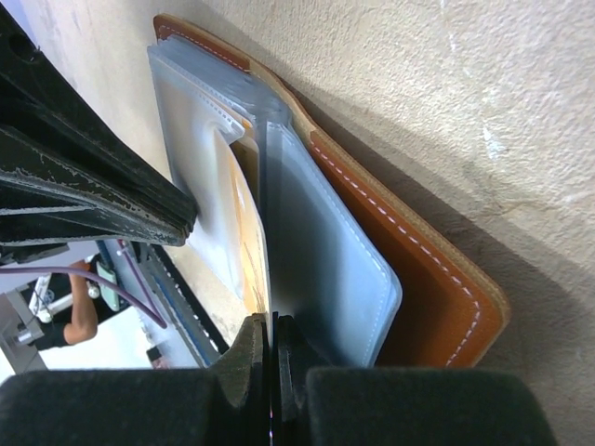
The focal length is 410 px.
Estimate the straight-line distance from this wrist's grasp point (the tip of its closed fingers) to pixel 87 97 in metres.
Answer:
0.36

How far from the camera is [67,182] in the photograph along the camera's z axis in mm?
128

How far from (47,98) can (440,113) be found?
0.391 feet

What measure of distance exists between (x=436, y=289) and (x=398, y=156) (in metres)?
0.03

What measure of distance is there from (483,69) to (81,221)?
151mm

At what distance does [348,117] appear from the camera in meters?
0.10

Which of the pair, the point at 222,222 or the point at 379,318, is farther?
the point at 222,222

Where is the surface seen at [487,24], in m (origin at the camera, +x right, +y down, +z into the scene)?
(0.031, -0.032, 0.066)

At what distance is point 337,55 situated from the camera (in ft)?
0.31

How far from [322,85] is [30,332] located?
1.57 m

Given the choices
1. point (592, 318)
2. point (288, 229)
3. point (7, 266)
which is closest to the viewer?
point (592, 318)

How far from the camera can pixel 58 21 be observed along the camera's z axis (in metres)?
0.37

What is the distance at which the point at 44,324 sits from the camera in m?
1.80

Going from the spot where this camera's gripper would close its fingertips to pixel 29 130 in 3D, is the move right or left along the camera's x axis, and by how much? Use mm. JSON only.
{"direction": "left", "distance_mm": 80}

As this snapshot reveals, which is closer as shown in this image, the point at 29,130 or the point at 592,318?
the point at 592,318

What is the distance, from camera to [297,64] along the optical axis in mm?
109

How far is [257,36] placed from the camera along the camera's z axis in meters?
0.12

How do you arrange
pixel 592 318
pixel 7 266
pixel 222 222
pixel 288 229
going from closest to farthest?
pixel 592 318, pixel 288 229, pixel 222 222, pixel 7 266

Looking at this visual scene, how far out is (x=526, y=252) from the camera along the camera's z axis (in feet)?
0.25

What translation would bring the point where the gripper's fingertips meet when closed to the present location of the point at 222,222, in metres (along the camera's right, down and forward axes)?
(-0.019, -0.028, 0.000)

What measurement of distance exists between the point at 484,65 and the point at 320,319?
0.251 feet

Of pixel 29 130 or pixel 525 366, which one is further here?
pixel 29 130

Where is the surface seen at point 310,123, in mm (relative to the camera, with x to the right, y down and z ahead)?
(3, -25, 104)

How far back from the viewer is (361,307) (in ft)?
0.31

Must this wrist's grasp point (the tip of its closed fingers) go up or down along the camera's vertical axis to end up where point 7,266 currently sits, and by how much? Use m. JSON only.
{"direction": "down", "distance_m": 0.025}

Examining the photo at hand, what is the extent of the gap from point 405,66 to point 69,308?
7.048 ft

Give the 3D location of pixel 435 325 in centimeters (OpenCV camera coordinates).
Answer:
(2.9, 2.2, 8.6)
